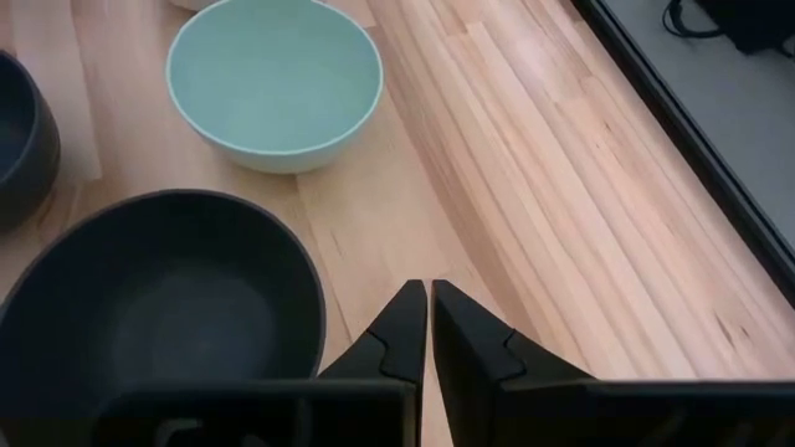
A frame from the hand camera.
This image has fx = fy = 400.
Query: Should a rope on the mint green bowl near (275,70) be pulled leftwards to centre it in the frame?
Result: no
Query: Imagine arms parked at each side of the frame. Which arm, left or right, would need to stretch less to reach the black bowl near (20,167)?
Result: left
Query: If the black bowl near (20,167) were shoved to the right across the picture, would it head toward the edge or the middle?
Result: the middle
